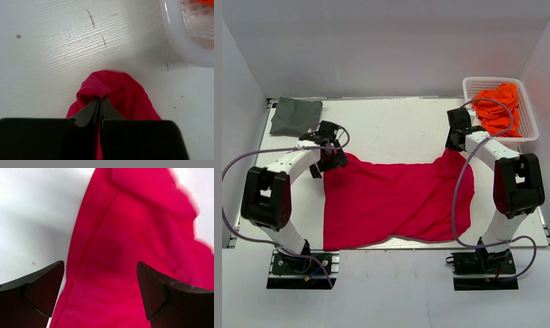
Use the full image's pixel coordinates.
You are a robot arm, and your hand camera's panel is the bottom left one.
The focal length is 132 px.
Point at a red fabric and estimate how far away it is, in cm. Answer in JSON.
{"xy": [110, 268], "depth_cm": 20.9}
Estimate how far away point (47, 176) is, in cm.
14.6
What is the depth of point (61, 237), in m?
0.181
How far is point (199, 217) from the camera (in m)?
0.173
